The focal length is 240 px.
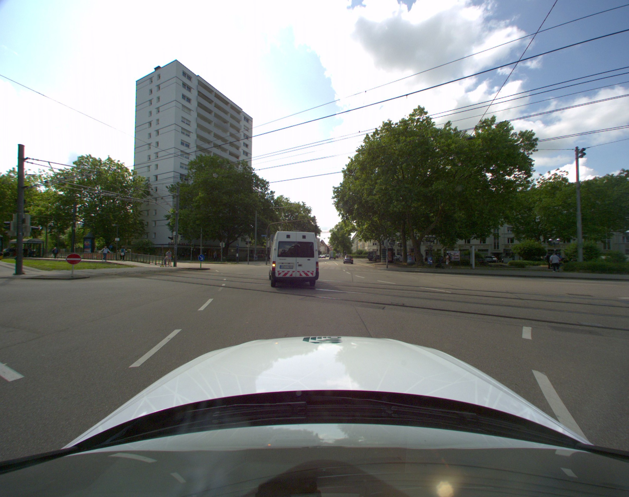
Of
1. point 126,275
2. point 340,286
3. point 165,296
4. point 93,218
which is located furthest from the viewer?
point 93,218

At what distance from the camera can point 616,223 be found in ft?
155

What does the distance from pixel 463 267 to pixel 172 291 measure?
93.0ft

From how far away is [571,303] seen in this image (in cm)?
697

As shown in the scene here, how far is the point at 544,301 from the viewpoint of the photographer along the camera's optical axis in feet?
23.5

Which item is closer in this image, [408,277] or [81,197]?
[408,277]

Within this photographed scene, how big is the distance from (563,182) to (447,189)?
37395 mm

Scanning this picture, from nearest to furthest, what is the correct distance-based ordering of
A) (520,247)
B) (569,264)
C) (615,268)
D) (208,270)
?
1. (208,270)
2. (615,268)
3. (569,264)
4. (520,247)

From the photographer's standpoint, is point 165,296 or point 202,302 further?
point 165,296

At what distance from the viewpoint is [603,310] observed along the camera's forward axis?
6048mm

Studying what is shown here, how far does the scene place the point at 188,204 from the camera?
47.8m

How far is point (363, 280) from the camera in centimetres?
1265

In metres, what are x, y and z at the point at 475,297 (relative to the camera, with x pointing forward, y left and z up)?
(7.78, -5.17, -1.63)

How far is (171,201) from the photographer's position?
53.9m

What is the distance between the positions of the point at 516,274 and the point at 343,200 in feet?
57.9

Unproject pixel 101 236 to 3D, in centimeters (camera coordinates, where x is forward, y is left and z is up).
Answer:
(4787, 4424, 212)

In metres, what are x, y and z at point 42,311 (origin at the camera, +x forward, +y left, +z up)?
(6.09, 7.15, -1.65)

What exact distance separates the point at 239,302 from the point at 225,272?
36.7ft

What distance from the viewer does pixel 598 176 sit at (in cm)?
4592

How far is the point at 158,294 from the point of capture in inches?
326

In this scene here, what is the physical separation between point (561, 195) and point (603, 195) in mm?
6559

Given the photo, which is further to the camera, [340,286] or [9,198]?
[9,198]

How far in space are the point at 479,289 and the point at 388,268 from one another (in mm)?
17698
